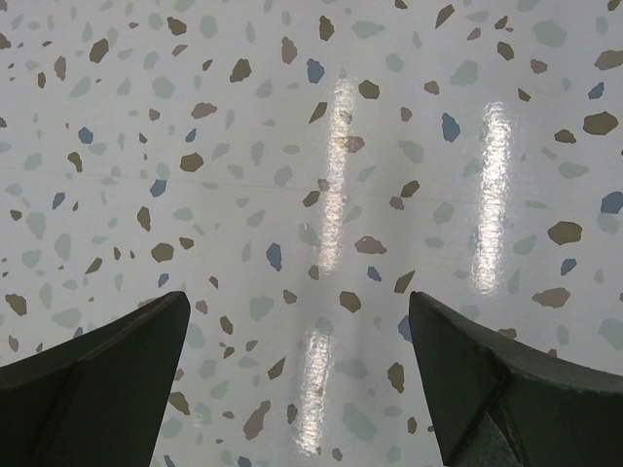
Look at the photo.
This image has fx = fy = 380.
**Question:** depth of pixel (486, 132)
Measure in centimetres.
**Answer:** 24.5 cm

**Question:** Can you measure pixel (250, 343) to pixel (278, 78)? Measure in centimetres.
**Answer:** 19.2 cm

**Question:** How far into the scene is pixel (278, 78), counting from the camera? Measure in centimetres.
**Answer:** 27.5 cm

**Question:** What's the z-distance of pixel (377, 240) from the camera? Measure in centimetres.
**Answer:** 25.4 cm

